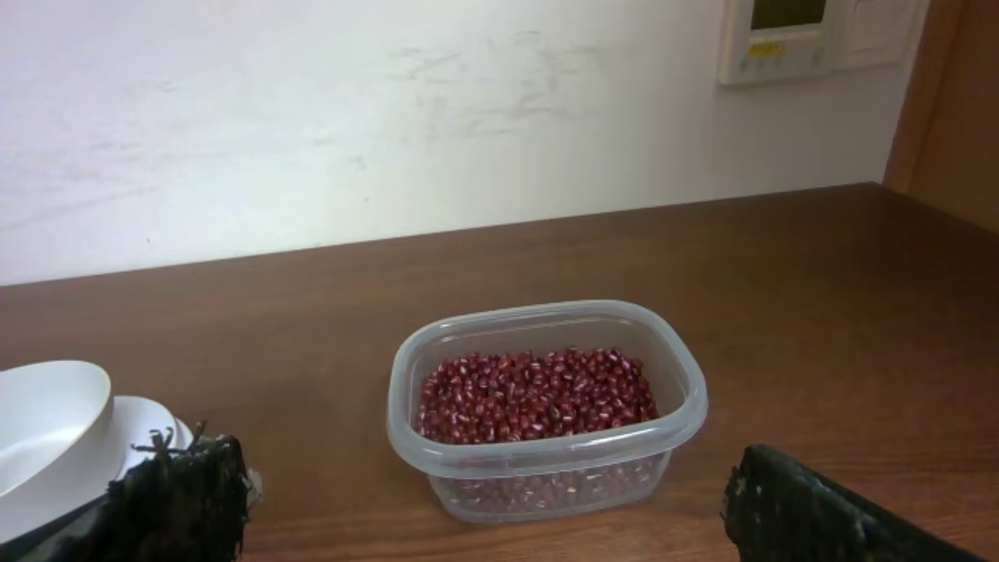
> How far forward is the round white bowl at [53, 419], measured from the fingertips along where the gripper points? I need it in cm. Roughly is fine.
16 centimetres along the approach axis.
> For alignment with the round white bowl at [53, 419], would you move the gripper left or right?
Pretty sure it's left.
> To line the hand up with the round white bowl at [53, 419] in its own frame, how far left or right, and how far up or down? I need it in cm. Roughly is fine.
It's 26 centimetres left and 13 centimetres down.
